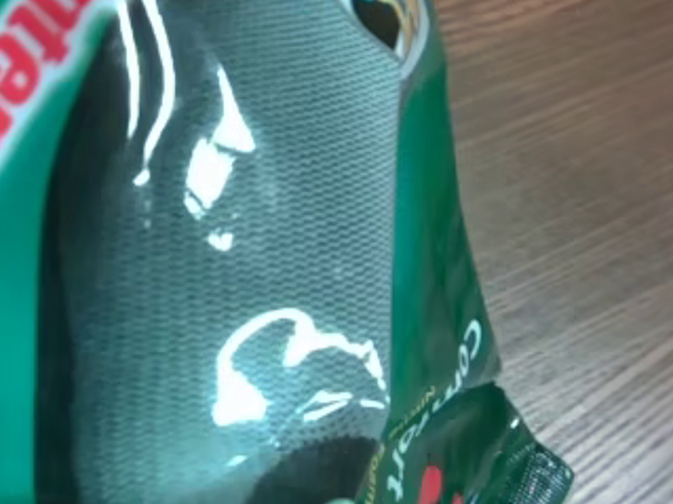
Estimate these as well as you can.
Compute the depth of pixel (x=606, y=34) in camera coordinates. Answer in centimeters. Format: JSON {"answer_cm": 25.0}
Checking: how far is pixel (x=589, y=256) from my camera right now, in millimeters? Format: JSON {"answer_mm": 240}
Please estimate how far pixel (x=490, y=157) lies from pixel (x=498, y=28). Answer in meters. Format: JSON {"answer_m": 0.042}
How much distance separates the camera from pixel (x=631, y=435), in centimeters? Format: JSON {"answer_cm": 24.6}
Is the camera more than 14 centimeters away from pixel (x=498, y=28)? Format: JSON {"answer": true}
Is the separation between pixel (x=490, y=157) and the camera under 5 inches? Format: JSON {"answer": false}
